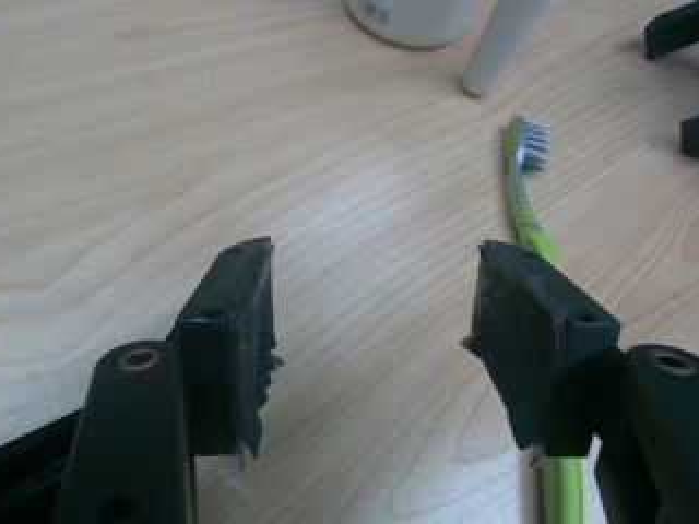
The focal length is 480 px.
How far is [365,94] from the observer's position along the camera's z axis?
0.741ft

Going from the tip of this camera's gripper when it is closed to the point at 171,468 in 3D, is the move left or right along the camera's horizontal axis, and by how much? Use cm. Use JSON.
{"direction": "left", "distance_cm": 2.5}

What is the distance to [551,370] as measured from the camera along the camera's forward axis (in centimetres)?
7.6

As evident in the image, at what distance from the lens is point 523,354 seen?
8.5 centimetres

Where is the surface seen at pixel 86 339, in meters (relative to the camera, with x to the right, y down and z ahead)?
(-0.081, 0.024, 0.142)

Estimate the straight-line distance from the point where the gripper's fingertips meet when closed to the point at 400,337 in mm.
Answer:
57

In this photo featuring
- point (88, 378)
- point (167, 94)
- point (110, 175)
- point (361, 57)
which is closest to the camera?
point (88, 378)

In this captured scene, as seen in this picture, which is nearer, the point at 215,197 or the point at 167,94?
the point at 215,197

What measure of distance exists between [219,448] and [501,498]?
0.349 feet

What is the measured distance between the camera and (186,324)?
2.80 inches

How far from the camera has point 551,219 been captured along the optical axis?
8.31 inches

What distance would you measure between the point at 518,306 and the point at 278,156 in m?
0.134

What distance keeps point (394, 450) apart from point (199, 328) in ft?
0.317

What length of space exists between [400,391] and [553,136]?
16.0cm

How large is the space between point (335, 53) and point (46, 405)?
19.6cm

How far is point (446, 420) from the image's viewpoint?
0.155 meters

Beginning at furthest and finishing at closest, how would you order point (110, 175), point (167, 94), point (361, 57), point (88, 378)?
point (361, 57) > point (167, 94) > point (110, 175) > point (88, 378)

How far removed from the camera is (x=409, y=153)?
212 millimetres

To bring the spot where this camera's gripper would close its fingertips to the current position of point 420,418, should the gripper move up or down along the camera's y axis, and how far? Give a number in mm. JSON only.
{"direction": "down", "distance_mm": 43}

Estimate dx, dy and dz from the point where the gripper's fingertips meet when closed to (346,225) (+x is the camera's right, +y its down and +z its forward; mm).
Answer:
(-7, -22, 71)

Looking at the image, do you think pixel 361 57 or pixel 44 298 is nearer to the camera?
pixel 44 298

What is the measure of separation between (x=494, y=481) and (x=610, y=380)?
0.289 ft

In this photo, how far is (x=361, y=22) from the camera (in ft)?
0.811

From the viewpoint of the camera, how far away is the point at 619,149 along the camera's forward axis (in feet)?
0.810

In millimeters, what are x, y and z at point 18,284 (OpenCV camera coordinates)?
(-105, 7, 146)

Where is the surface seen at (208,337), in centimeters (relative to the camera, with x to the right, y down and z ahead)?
(-2.1, 1.1, 7.1)

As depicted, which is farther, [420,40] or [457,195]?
[420,40]
